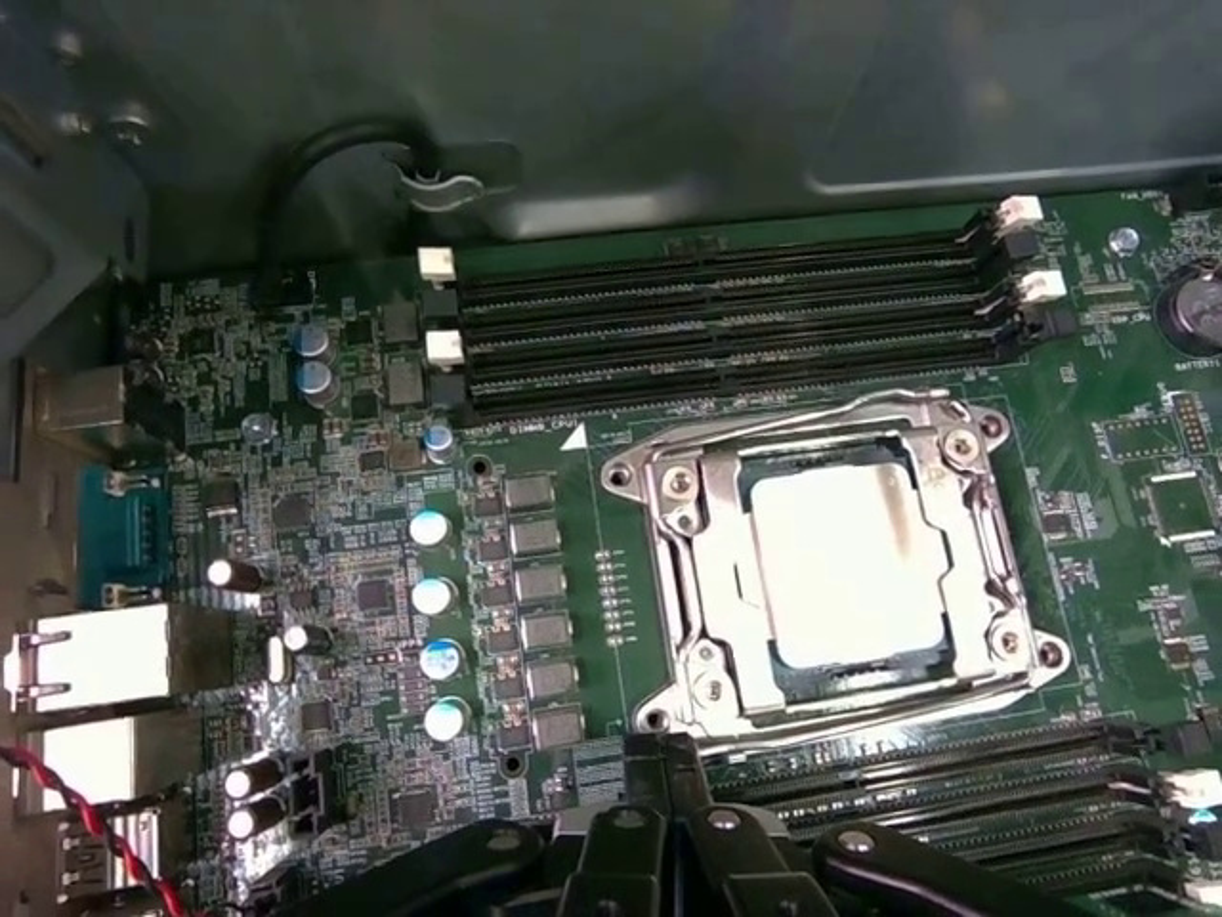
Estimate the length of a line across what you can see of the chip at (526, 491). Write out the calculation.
Actual size ≈ 1.1 cm
Edges: (504, 494), (552, 489)
Apparent size = √((552 - 504)² + (494 - 489)²) = 48 px
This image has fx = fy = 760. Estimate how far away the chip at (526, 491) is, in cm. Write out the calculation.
Depth = focal length · actual size / apparent size = 760 · 1.1 / 48 = 17.4 cm
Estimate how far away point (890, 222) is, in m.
0.199
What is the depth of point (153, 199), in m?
0.154
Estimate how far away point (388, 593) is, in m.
0.168
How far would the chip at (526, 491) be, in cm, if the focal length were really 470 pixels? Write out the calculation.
Depth = focal length · actual size / apparent size = 470 · 1.1 / 48 = 10.8 cm
